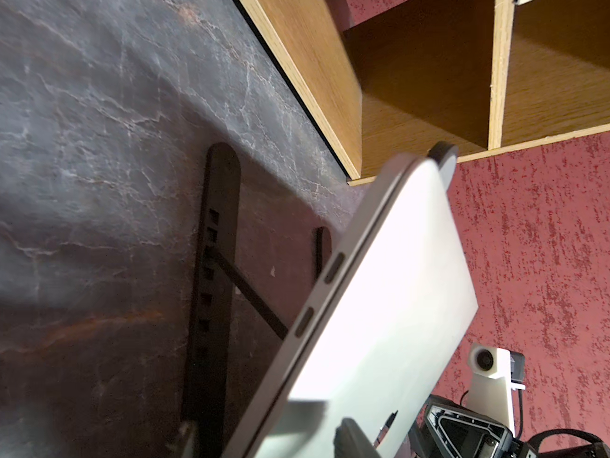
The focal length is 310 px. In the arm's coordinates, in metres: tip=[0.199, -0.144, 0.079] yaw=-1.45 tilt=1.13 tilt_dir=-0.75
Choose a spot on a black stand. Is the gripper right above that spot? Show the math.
Black stand: pixel (214, 270)
Where the gripper would land: (266, 433)
Error right in the image ≈ 0.054 m (measured parallel to the ground, though from here the point appears left of the landing spot)
Error up in the image ≈ 0.057 m
Image right, in the arm's axes = (cos(yaw), sin(yaw)) = (cos(-1.45), sin(-1.45)) = (0.121, -0.993)
Image up, in the arm's axes = (-sin(yaw), cos(yaw)) = (0.993, 0.121)
Move = error right × image right + error up × image up = 0.054 × (0.121, -0.993) + 0.057 × (0.993, 0.121) = (0.063, -0.047) m
Target = tip + move = (0.199, -0.144) + (0.063, -0.047) = (0.262, -0.191) m
Distance to move = √(0.063² + (-0.047)²) = 0.079 m
Lined up (within 0.02 m)? 0.079 ≥ 0.02, so no
